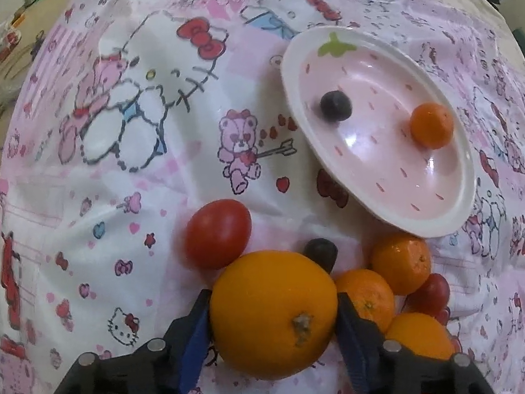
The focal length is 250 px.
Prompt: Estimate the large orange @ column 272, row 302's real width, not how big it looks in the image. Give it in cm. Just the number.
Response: 5.3

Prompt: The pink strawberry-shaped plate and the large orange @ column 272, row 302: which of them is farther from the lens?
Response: pink strawberry-shaped plate

